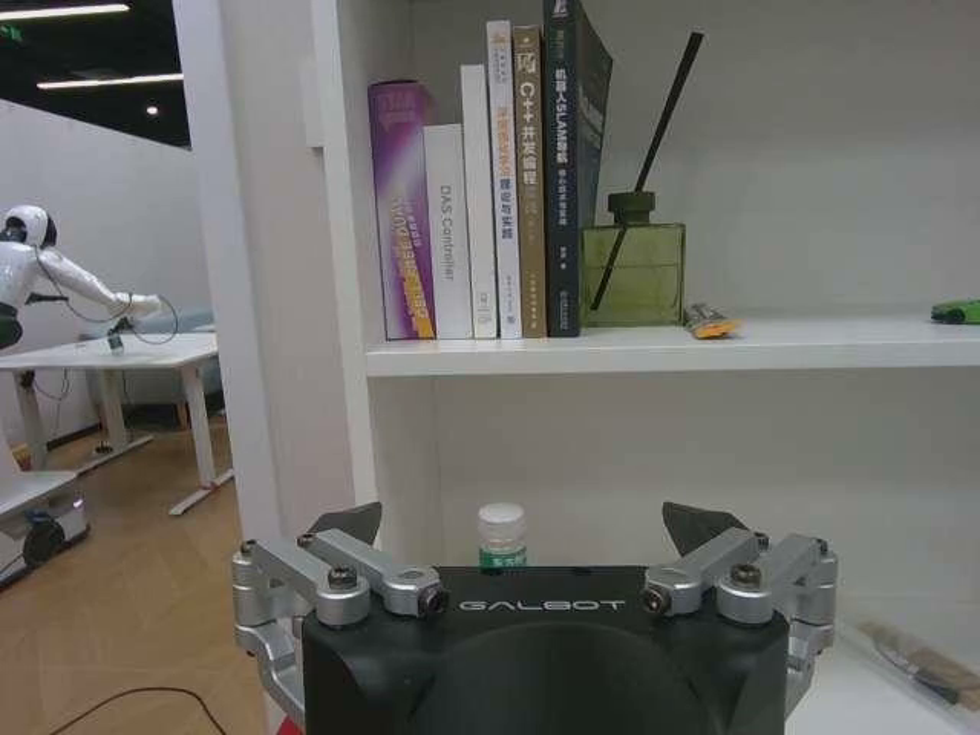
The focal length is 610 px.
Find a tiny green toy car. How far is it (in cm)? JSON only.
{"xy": [951, 313], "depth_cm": 47.3}
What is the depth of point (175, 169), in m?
4.748
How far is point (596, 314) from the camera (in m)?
0.544
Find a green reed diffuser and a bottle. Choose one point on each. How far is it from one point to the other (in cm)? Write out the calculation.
Green reed diffuser: at (631, 261), depth ≈ 52.8 cm
Bottle: at (501, 524), depth ≈ 49.2 cm
Gap in the image plane ≈ 25.0 cm
Depth gap = 52.8 - 49.2 = 3.6 cm
Distance = sqrt(gap in the image plane^2 + depth gap^2) = sqrt(25.0^2 + 3.6^2) = 25.3 cm
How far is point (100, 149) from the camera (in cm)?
407.8
